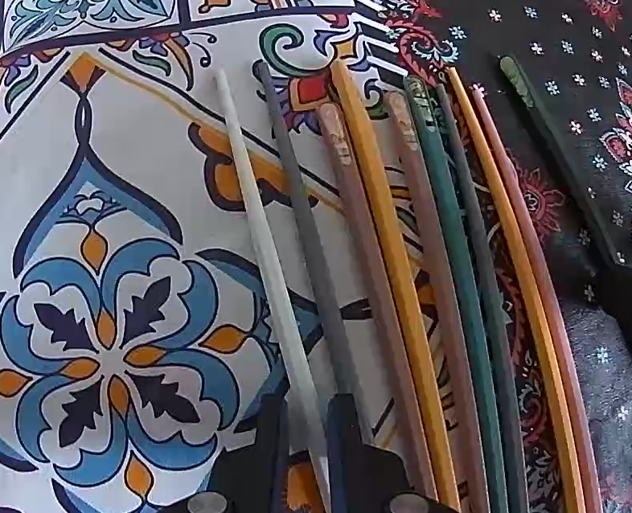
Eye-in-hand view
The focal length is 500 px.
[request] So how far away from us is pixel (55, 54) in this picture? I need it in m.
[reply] 0.137
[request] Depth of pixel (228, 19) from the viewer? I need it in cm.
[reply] 15.3
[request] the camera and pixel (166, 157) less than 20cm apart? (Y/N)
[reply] Y
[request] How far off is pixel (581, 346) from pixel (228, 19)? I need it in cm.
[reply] 16.4
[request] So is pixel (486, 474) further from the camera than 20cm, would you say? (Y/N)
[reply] N
